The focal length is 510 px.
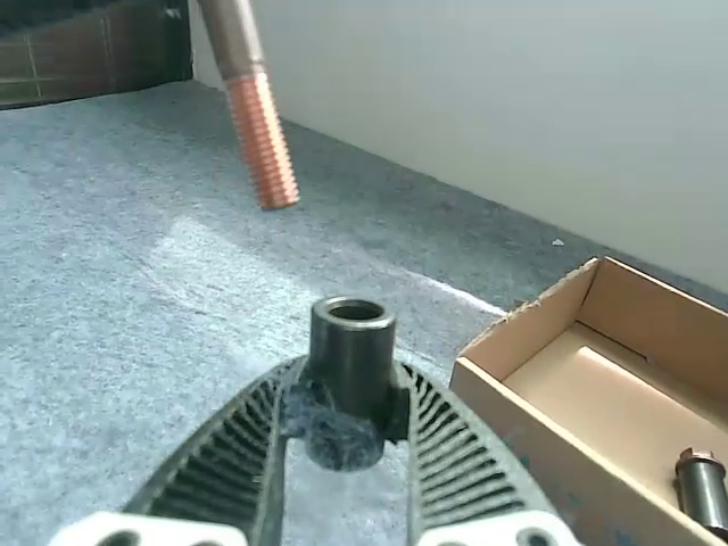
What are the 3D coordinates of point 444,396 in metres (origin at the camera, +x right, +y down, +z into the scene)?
(0.014, 0.026, 0.108)

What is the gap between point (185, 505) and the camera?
79 millimetres

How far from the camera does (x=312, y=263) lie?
0.38 meters

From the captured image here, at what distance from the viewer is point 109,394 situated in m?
0.26

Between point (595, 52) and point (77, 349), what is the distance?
1.348 feet

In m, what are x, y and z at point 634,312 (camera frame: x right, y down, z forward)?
(0.159, 0.024, 0.319)

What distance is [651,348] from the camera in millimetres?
318

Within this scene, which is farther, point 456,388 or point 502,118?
point 502,118

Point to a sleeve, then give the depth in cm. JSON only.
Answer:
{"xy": [353, 355], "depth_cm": 10.1}

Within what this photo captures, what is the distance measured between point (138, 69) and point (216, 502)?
717 mm

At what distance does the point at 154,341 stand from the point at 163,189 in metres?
0.20

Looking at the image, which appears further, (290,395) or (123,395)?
(123,395)

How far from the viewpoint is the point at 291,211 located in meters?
0.44

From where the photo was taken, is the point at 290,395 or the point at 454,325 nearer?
the point at 290,395

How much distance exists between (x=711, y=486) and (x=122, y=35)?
0.73 m

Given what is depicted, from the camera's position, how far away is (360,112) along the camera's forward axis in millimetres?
567

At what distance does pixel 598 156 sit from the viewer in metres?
0.43

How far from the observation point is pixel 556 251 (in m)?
0.43
